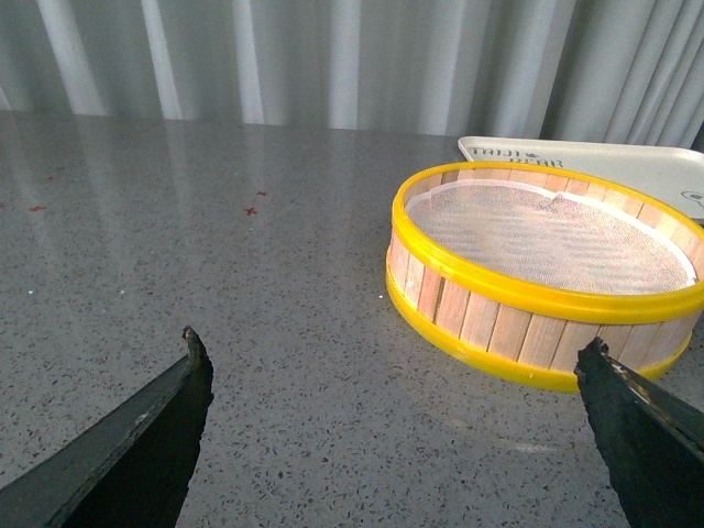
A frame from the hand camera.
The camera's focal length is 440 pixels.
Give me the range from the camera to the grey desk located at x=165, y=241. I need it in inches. roughly 15.3 inches
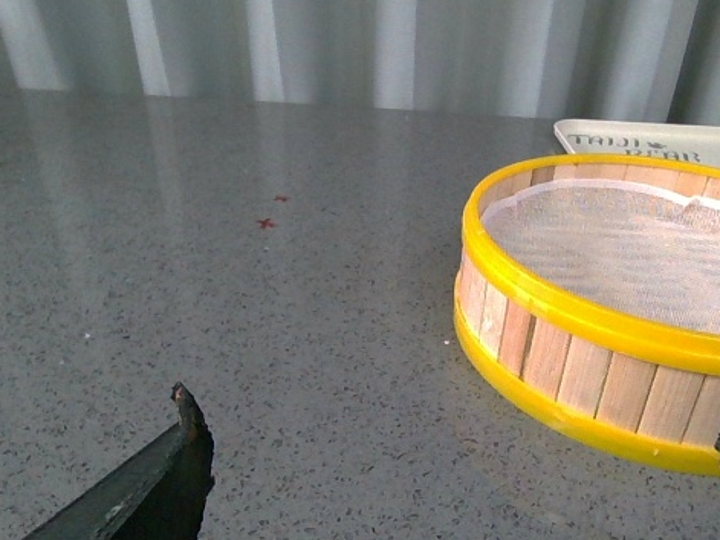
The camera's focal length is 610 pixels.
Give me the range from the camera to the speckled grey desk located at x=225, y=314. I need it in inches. roughly 13.8 inches
